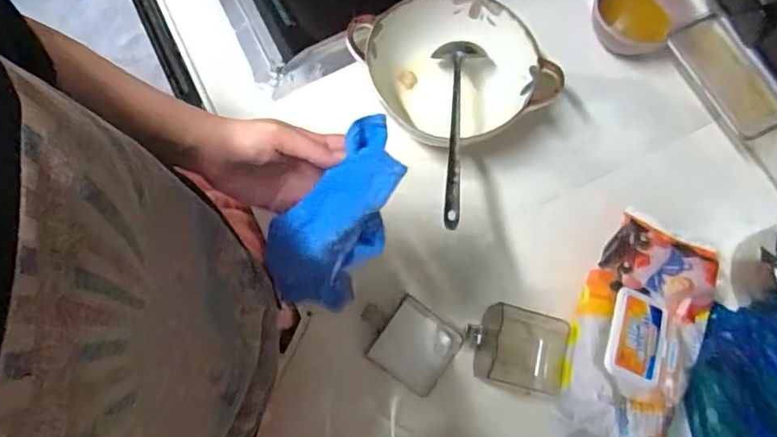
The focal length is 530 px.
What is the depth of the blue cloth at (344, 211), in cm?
46.0
